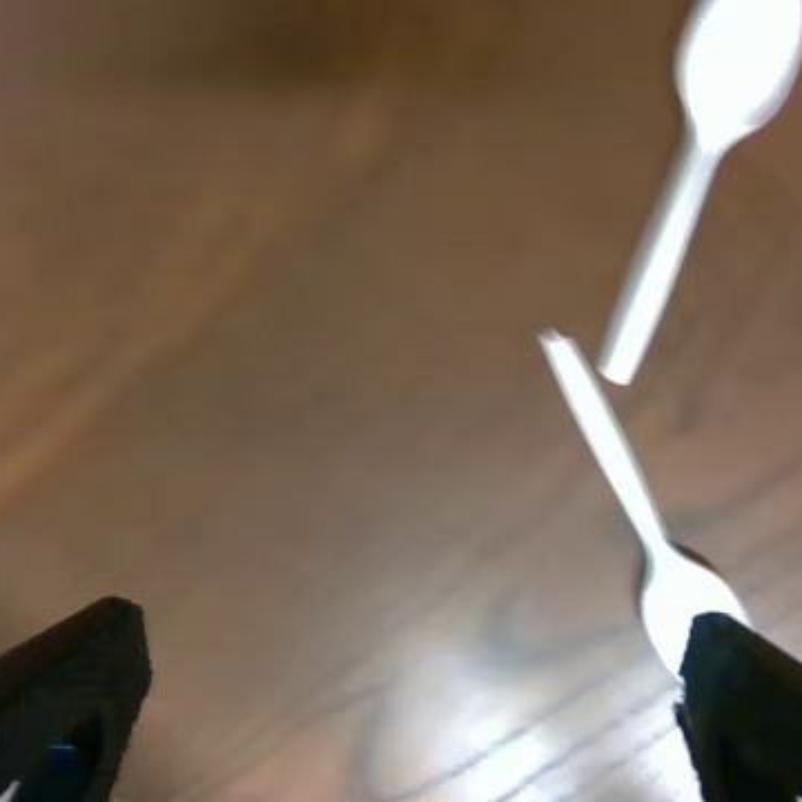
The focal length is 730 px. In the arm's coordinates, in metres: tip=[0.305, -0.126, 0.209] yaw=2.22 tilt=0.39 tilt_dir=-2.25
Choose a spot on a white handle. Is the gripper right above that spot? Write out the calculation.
White handle: pixel (647, 290)
Spot straight below the gripper: (463, 454)
Offset right in the image ≈ 0.077 m
Offset up in the image ≈ 0.070 m
Image right, in the arm's axes = (cos(yaw), sin(yaw)) = (cos(2.22), sin(2.22)) = (-0.605, 0.797)
Image up, in the arm's axes = (-sin(yaw), cos(yaw)) = (-0.797, -0.605)
Move = offset right · image right + offset up · image up = 0.077 · (-0.605, 0.797) + 0.070 · (-0.797, -0.605) = (-0.102, 0.019) m
Goal = tip + move = (0.305, -0.126) + (-0.102, 0.019) = (0.203, -0.107) m
Length of the move = √((-0.102)² + 0.019²) = 0.104 m
Lined up (within 0.02 m)? 0.104 ≥ 0.02, so no
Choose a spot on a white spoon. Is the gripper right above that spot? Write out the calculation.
White spoon: pixel (745, 34)
Spot straight below the gripper: (463, 454)
Offset right in the image ≈ 0.113 m
Offset up in the image ≈ 0.173 m
Image right, in the arm's axes = (cos(yaw), sin(yaw)) = (cos(2.22), sin(2.22)) = (-0.605, 0.797)
Image up, in the arm's axes = (-sin(yaw), cos(yaw)) = (-0.797, -0.605)
Move = offset right · image right + offset up · image up = 0.113 · (-0.605, 0.797) + 0.173 · (-0.797, -0.605) = (-0.206, -0.015) m
Goal = tip + move = (0.305, -0.126) + (-0.206, -0.015) = (0.099, -0.141) m
Length of the move = √((-0.206)² + (-0.015)²) = 0.207 m
Lined up (within 0.02 m)? 0.207 ≥ 0.02, so no
